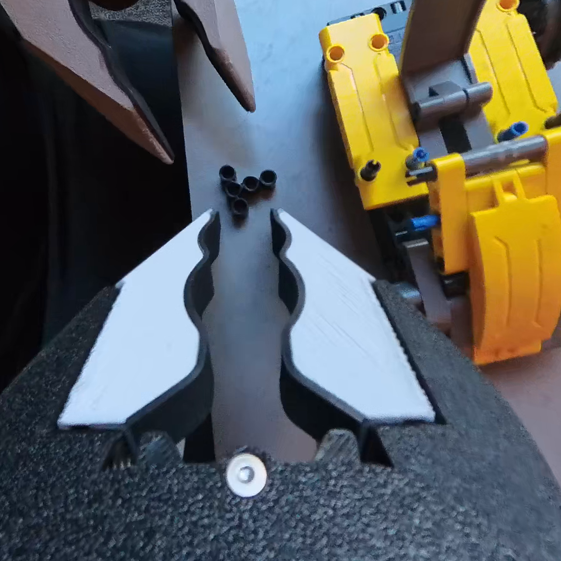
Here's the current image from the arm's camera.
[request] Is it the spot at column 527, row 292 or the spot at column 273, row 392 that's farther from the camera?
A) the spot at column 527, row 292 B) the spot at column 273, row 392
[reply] B
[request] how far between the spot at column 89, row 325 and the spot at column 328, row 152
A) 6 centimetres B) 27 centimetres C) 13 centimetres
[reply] C
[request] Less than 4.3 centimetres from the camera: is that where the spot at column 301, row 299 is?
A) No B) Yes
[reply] A
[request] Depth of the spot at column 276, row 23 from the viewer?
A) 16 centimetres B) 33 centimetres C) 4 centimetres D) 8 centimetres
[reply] A
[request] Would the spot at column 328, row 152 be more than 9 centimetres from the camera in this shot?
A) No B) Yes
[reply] B
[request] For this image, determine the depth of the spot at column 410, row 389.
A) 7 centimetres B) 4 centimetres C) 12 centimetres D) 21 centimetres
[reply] A
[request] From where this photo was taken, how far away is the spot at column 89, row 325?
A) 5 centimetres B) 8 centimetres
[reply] B
